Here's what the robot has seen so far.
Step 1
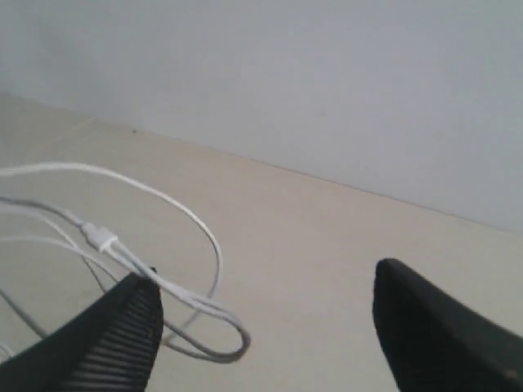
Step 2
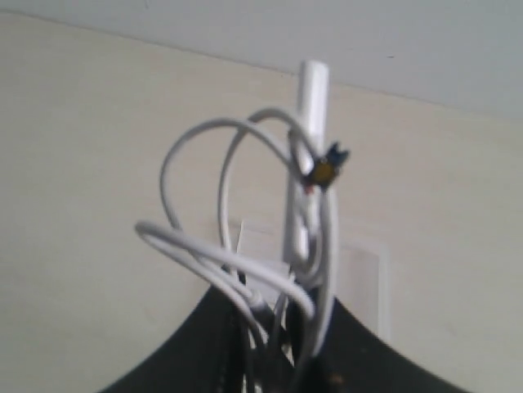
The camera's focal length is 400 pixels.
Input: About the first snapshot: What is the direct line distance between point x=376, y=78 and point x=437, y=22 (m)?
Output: Point x=376, y=78 and point x=437, y=22 are 0.100 meters apart.
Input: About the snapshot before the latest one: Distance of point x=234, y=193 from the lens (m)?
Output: The camera is separated from point x=234, y=193 by 0.674 meters.
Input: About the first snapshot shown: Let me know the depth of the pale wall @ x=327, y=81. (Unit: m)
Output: The depth of the pale wall @ x=327, y=81 is 0.592 meters.
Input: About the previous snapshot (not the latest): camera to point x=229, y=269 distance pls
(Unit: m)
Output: Measured from the camera, point x=229, y=269 is 0.545 meters away.
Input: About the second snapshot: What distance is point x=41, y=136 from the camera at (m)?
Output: The camera is separated from point x=41, y=136 by 0.356 meters.
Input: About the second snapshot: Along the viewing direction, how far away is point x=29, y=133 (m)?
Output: The depth of point x=29, y=133 is 0.358 meters.
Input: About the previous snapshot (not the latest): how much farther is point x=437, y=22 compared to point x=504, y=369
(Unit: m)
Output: The distance from the camera to point x=437, y=22 exceeds that to point x=504, y=369 by 0.414 meters.
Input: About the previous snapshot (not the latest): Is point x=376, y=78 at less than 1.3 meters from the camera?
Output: yes
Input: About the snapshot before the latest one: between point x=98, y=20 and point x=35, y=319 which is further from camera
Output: Given point x=98, y=20 and point x=35, y=319, the farther one from the lens is point x=98, y=20.
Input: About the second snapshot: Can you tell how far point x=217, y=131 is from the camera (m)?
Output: Point x=217, y=131 lies at roughly 0.375 meters from the camera.
